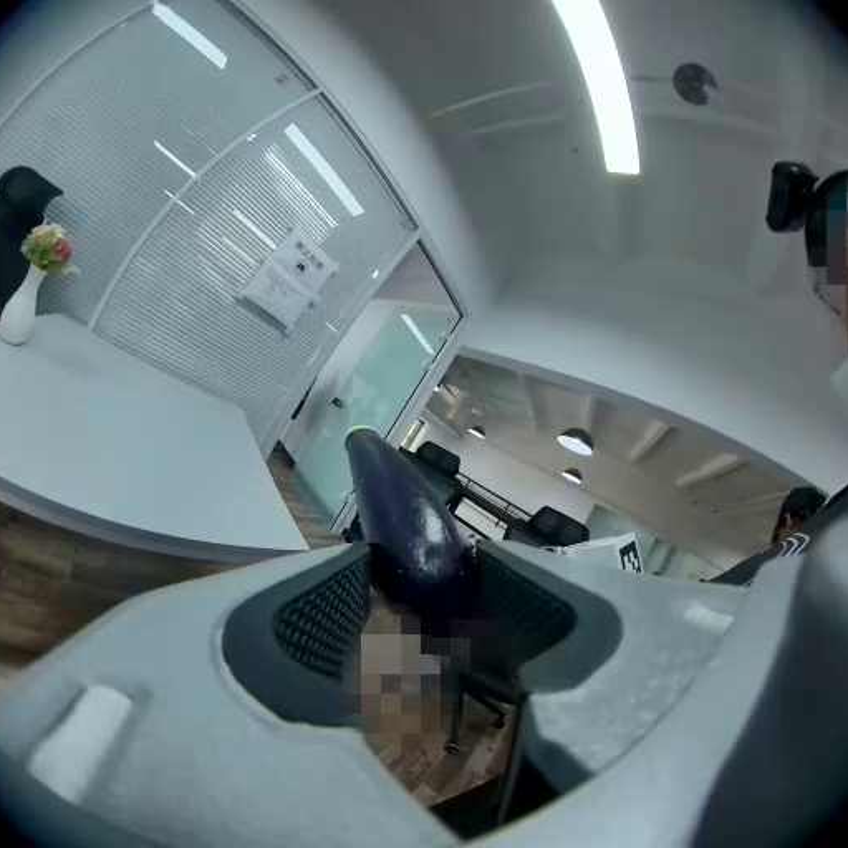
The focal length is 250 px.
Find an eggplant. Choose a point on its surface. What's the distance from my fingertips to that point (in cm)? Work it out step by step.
Where the fingertips would meet: pixel (447, 536), depth ≈ 11.0 cm
Eggplant: pixel (403, 512), depth ≈ 10.4 cm
Ahead = object depth - fingertip depth = 10.4 - 11.0 = -0.6 cm
Right of the fingertips ≈ -2.0 cm
Down from the fingertips ≈ -1.4 cm
Total distance = √(ahead² + right² + down²) = √((-0.6)² + (-2.0)² + (-1.4)²) = 2.5 cm
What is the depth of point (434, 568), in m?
0.090
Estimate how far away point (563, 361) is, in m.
1.828
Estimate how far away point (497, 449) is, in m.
6.862
